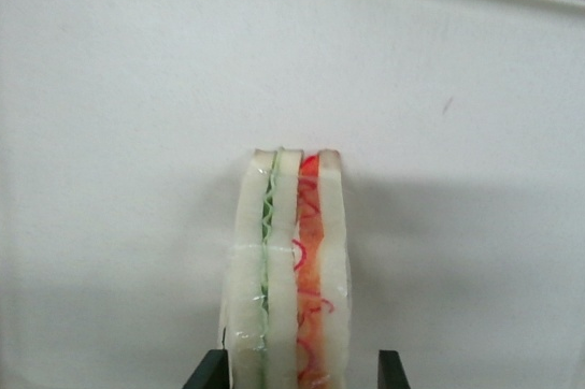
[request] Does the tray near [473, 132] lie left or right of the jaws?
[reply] right
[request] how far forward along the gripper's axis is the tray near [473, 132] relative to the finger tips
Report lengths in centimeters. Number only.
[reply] 7.6
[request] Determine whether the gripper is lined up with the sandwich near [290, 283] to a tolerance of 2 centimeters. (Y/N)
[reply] N
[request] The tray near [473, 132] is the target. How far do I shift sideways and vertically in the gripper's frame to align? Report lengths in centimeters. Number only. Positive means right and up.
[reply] (8.6, 9.6)
